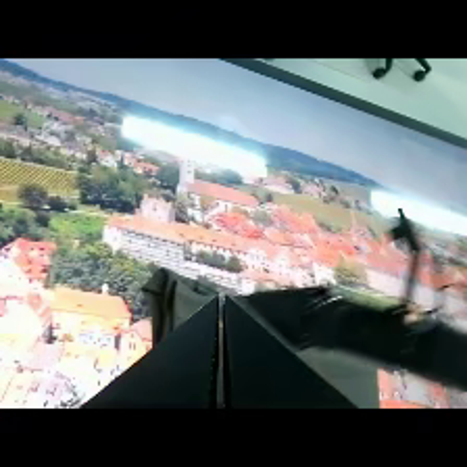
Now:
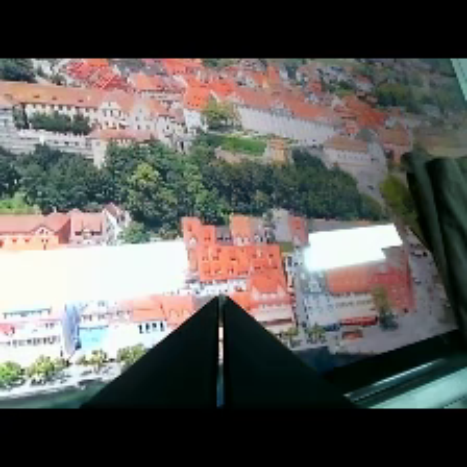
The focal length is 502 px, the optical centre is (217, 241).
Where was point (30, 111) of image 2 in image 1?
[195, 248]
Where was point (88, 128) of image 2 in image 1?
[240, 268]
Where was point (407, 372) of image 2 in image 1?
out of view
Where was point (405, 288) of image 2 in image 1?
out of view
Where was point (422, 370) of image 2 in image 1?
out of view
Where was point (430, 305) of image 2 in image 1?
out of view
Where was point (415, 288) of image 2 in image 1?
out of view
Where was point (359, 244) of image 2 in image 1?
out of view
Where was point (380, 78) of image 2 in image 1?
out of view
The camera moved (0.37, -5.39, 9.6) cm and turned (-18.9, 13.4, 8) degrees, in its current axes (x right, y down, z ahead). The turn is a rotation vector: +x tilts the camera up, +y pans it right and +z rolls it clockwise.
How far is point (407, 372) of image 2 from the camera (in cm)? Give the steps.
Match in image 1: out of view, so can't triangulate
Estimated depth ≈ 72.0 cm
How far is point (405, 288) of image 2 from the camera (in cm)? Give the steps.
Match in image 1: out of view, so can't triangulate
Estimated depth ≈ 76.7 cm
